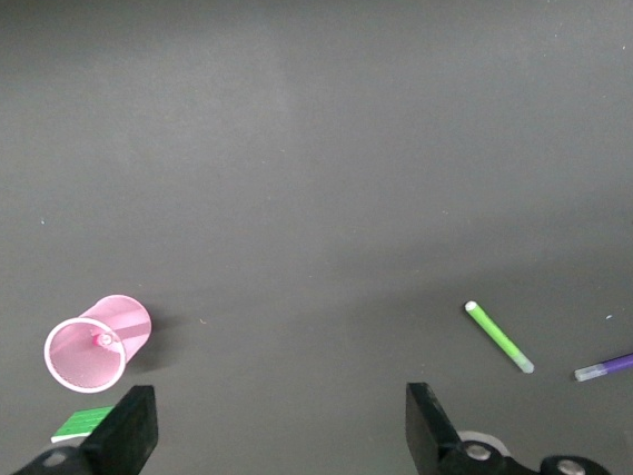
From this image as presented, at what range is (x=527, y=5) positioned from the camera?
510mm

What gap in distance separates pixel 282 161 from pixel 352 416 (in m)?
0.363

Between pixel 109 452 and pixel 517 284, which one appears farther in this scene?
pixel 517 284

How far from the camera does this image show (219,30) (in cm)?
50.9

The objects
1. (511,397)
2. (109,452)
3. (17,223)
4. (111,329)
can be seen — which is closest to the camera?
(109,452)

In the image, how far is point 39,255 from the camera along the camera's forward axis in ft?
1.804

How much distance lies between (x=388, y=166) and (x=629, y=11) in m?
0.328

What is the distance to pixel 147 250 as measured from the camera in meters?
0.552

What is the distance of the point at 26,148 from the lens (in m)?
0.527

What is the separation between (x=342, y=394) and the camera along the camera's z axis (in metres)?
0.593

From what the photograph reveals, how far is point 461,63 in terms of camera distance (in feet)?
1.707

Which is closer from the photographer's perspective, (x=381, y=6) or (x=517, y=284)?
(x=381, y=6)

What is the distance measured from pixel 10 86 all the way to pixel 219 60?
0.838 ft

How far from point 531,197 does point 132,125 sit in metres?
0.505

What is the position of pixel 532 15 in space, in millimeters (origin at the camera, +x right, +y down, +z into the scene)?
(253, -261, 512)

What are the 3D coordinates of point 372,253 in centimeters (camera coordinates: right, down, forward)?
(7.1, 2.0, 55.9)

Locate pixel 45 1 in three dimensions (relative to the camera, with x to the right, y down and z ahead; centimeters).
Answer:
(-31.6, -27.5, 50.0)

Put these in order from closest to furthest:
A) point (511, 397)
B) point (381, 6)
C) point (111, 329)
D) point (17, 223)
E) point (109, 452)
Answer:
point (109, 452)
point (111, 329)
point (381, 6)
point (17, 223)
point (511, 397)

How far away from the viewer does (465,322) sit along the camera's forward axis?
0.577 m

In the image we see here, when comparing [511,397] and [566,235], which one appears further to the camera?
[511,397]

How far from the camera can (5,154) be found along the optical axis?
1.730 ft

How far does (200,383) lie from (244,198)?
0.263m

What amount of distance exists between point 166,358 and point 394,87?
46.0 cm
